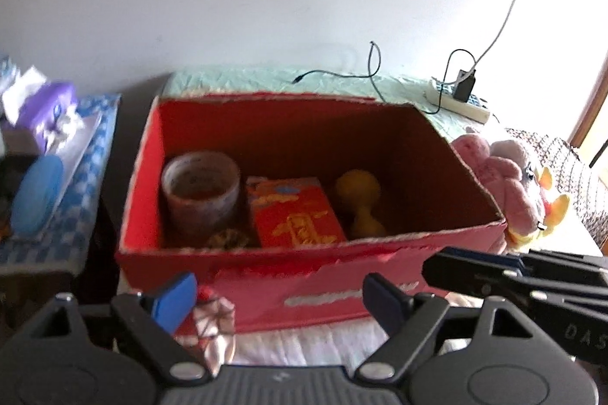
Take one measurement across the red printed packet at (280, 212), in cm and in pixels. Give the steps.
Actual size ≈ 8.4 cm
Edge pixels: (250, 214), (332, 209)
Size in the image = √((332 − 250)² + (214 − 209)²) = 82 px
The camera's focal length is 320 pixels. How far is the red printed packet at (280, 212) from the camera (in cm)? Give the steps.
Distance = focal length × actual size / size in the image = 320 × 8.4 / 82 = 32.8 cm
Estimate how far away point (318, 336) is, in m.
0.276
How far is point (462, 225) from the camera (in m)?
0.279
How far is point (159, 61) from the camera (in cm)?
62.9
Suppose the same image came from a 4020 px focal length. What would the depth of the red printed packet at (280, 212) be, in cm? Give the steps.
Distance = focal length × actual size / size in the image = 4020 × 8.4 / 82 = 411.8 cm
